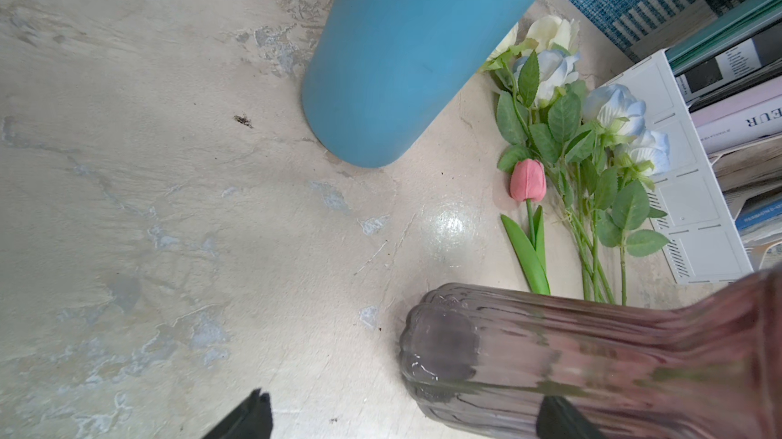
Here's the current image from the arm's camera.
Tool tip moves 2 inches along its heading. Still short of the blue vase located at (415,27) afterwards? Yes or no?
yes
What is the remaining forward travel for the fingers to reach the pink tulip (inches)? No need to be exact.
roughly 10 inches
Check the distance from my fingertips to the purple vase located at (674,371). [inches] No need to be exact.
roughly 4 inches
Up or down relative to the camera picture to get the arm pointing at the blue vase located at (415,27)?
up
